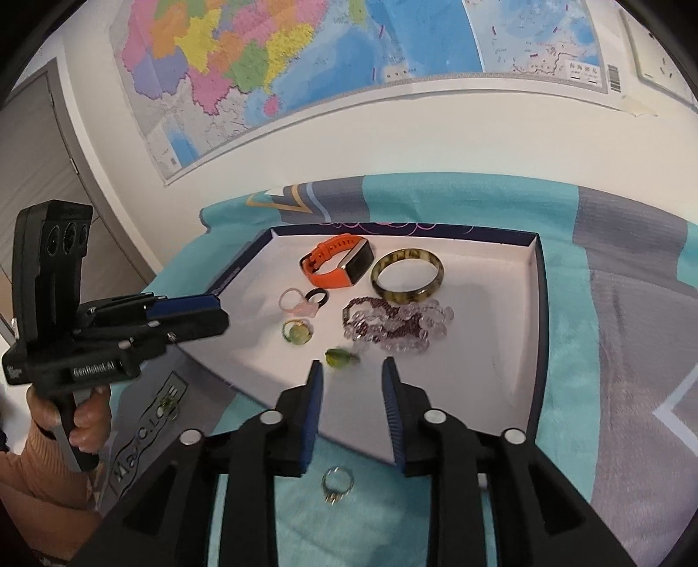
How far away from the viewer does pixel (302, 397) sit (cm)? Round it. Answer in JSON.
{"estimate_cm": 9}

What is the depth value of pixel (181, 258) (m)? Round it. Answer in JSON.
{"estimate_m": 0.45}

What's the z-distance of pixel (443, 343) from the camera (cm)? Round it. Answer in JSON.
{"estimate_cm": 17}

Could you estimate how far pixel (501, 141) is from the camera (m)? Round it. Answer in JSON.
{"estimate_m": 0.20}

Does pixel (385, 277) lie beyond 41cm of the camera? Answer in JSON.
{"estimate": false}

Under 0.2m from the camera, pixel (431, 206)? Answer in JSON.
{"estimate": false}

